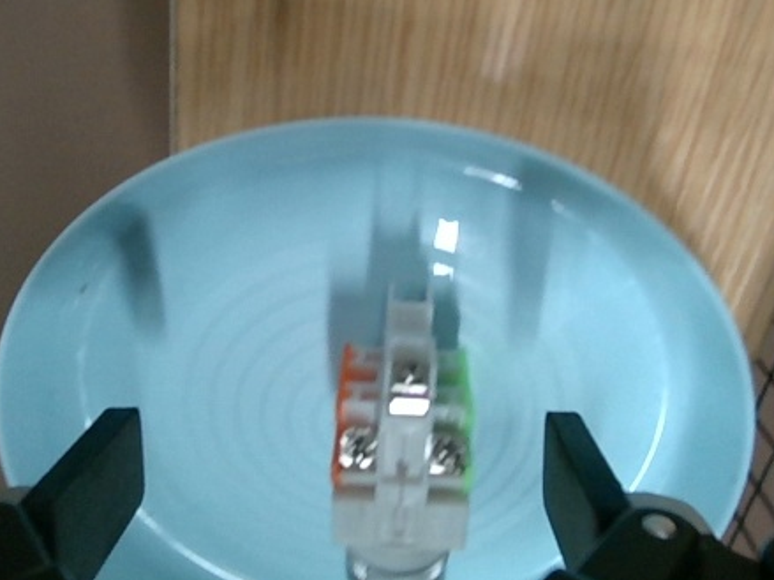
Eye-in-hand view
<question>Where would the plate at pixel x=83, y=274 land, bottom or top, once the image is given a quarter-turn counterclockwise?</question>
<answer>bottom</answer>
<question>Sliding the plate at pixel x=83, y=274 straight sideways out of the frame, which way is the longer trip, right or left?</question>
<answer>right</answer>
